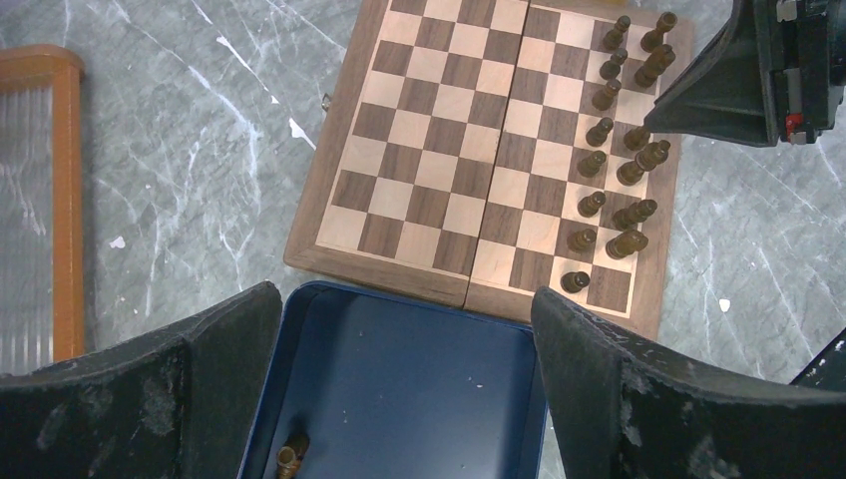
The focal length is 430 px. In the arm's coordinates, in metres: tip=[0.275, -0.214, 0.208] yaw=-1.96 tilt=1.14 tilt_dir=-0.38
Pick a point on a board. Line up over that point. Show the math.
Board: pixel (436, 214)
Going straight down, the gripper lands at: (418, 327)
Offset right in the picture ≈ 0.014 m
Offset up in the picture ≈ 0.086 m
Picture right, in the arm's axes = (cos(yaw), sin(yaw)) = (cos(-1.96), sin(-1.96)) = (-0.379, -0.925)
Picture up, in the arm's axes = (-sin(yaw), cos(yaw)) = (0.925, -0.379)
Move = offset right × picture right + offset up × picture up = 0.014 × (-0.379, -0.925) + 0.086 × (0.925, -0.379) = (0.074, -0.046) m
New position = tip + move = (0.275, -0.214) + (0.074, -0.046) = (0.349, -0.260) m
Distance to move = √(0.074² + (-0.046)²) = 0.087 m
Lined up before the move (within 0.02 m)? 0.087 ≥ 0.02, so no
